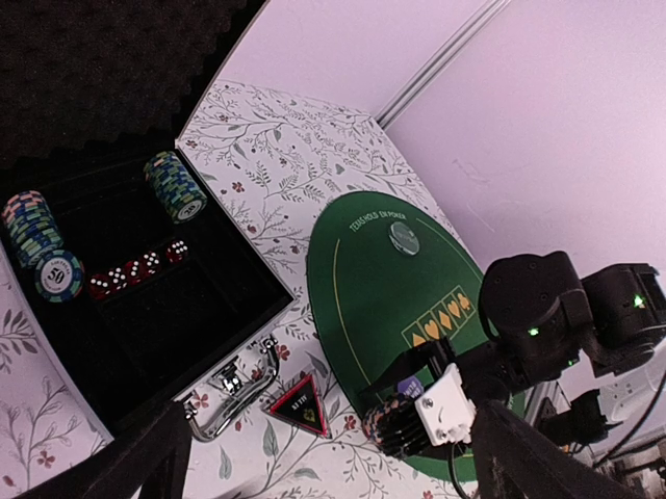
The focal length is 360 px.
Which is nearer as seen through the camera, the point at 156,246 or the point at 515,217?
the point at 156,246

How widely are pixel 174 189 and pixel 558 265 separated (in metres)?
0.31

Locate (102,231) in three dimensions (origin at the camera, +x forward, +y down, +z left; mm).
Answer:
(254, -11, 189)

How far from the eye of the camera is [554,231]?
647mm

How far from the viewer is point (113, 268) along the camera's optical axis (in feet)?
0.78

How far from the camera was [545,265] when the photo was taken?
0.687 feet

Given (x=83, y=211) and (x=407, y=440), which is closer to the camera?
(x=407, y=440)

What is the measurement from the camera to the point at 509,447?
0.07m

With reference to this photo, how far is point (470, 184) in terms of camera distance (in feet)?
2.49

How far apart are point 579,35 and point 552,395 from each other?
2.520ft

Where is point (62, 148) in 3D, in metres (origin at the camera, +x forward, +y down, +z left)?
(0.225, -0.079, 0.217)

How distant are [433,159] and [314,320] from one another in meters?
0.60

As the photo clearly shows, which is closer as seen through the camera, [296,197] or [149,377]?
[149,377]

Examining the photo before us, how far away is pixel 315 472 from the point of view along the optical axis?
26.1 cm

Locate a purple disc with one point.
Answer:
(411, 388)

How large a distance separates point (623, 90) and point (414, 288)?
23.45 inches

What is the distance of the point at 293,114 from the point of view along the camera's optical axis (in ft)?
1.94

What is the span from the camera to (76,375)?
0.17 metres
